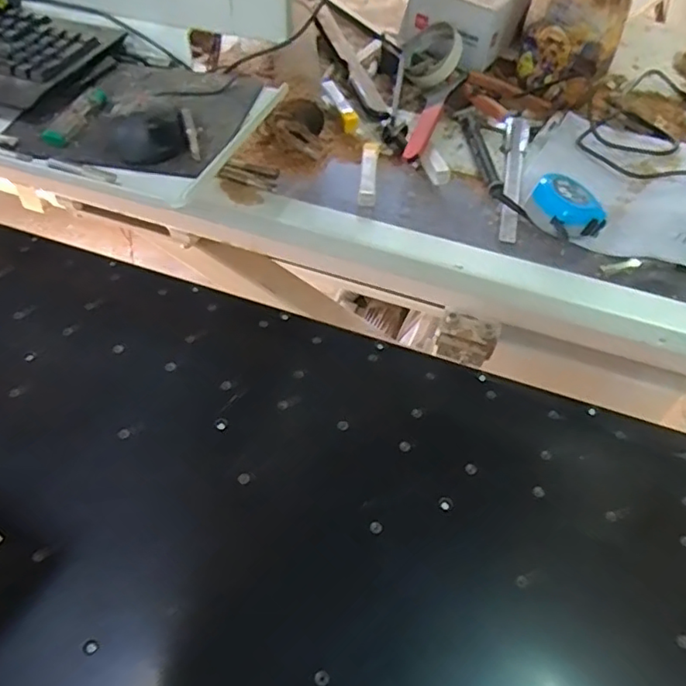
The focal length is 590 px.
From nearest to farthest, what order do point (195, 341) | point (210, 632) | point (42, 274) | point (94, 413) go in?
point (210, 632), point (94, 413), point (195, 341), point (42, 274)

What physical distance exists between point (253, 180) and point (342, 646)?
0.490 metres

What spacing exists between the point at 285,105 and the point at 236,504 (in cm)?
43.7

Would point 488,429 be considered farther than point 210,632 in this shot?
Yes

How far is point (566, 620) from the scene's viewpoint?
512 mm

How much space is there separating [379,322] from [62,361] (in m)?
1.063

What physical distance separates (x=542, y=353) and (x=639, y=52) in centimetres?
47.2

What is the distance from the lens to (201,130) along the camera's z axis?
1.874 feet

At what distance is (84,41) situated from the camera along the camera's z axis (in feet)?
2.054

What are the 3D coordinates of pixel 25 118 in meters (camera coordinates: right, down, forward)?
(-0.312, -0.218, 0.584)

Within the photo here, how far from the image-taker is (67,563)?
52.6 cm

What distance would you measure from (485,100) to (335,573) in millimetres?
584

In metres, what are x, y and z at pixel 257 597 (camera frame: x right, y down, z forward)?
(-0.078, 0.232, 0.521)

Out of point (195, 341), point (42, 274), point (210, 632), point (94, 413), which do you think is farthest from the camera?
point (42, 274)

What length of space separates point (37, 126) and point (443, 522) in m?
0.555

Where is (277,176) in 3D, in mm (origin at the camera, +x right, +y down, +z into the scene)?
(-75, -188, 683)

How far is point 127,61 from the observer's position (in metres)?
0.652

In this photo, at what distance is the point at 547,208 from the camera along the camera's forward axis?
61.1 centimetres

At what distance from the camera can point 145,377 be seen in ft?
2.173

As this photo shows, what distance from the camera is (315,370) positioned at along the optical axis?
0.682 metres

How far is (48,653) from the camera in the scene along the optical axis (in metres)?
0.474

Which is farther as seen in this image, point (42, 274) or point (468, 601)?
point (42, 274)

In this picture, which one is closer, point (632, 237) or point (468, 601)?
point (468, 601)
